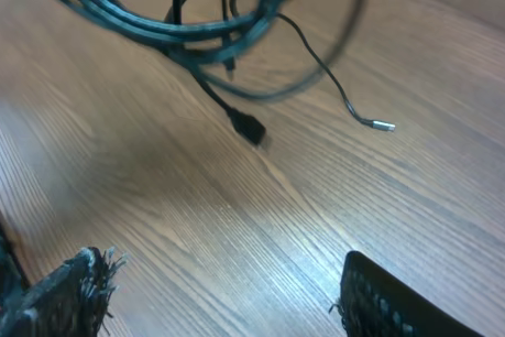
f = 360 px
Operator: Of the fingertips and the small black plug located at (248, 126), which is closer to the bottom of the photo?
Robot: The fingertips are nearer the bottom of the photo than the small black plug located at (248, 126).
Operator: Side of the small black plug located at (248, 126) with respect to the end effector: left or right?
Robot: The small black plug located at (248, 126)? right.
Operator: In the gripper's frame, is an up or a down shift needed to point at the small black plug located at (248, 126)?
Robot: It's down.
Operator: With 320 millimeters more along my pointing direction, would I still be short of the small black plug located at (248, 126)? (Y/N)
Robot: Y
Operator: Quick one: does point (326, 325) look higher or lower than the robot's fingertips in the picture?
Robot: Point (326, 325) is lower in the picture.
